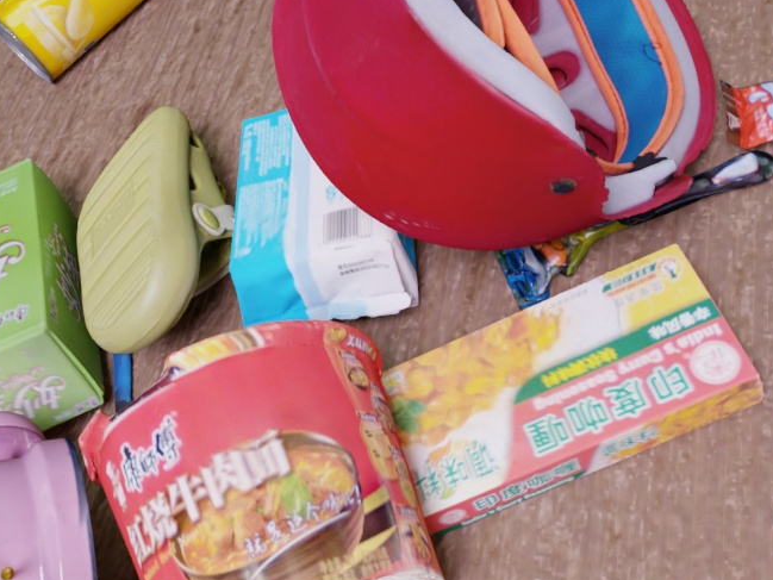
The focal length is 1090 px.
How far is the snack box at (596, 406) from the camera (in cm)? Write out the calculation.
Edge pixels: (405, 455), (726, 319)
Actual size: about 15.7 cm
Size in pixels = sqrt((726 - 405)^2 + (455 - 319)^2) = 349 px
Distance = focal length * actual size / size in pixels = 1090 * 15.7 / 349 = 49.0 cm
